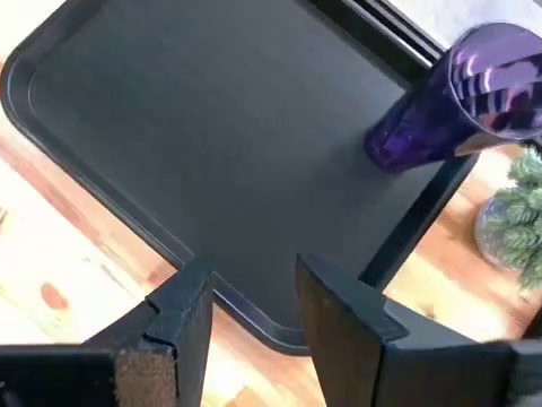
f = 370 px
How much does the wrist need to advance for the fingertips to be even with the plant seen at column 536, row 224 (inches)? Roughly 8 inches.
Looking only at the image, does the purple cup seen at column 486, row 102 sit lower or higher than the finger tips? The purple cup seen at column 486, row 102 is higher in the image.
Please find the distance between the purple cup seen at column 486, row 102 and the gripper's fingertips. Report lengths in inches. Roughly 13 inches.
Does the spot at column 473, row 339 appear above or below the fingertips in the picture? In the picture, the spot at column 473, row 339 is below the fingertips.
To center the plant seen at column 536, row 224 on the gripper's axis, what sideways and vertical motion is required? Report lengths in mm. The alignment correction needed for the plant seen at column 536, row 224 in the end effector's frame is 257 millimeters to the right and 70 millimeters down.
